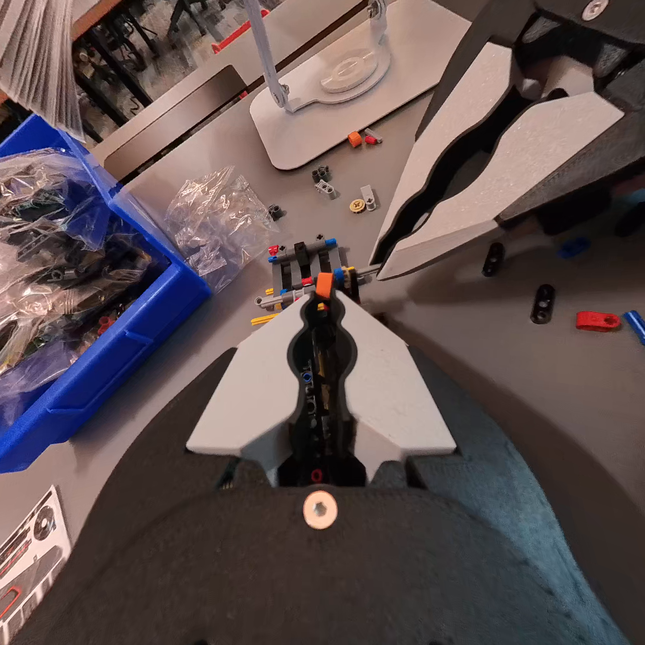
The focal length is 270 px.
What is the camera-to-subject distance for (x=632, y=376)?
13.1 centimetres

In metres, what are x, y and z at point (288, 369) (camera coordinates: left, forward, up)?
(0.011, 0.085, -0.015)

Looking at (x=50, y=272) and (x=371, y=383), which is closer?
(x=371, y=383)

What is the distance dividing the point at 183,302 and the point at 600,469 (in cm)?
26.6

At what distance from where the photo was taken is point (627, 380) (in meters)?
0.13

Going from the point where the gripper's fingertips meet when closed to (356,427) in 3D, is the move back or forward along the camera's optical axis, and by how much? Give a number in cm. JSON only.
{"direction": "back", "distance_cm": 8.3}

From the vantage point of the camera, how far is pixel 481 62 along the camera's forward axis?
11.0cm

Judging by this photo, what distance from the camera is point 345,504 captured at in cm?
5.0

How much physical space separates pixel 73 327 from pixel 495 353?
0.965 ft

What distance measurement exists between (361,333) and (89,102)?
4637mm

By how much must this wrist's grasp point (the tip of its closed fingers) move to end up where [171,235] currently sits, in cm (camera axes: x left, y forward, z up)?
(16.6, 14.6, 8.0)

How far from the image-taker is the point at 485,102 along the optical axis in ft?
0.35

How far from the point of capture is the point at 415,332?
0.17 metres

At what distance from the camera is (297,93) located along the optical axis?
307mm

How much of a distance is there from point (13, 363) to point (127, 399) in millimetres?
76

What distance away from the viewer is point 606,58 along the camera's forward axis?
0.272ft

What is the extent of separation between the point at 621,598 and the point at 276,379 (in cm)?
16.5

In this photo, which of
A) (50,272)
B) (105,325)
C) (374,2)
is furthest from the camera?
(374,2)

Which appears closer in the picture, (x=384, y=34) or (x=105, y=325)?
(x=105, y=325)

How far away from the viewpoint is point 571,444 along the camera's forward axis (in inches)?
5.11

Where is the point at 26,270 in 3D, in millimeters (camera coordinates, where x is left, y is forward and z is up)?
(205, 187, 36)

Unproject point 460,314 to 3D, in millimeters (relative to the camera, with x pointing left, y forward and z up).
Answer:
(-86, 169, 5)

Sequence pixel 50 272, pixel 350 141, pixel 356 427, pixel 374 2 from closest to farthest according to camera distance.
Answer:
1. pixel 356 427
2. pixel 50 272
3. pixel 350 141
4. pixel 374 2

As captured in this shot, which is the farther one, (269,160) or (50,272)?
(269,160)

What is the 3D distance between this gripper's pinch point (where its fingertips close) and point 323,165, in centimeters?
17.4

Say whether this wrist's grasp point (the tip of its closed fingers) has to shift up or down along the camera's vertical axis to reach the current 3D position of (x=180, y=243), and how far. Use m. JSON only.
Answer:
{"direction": "up", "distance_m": 0.068}

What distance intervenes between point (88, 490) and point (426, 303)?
297mm
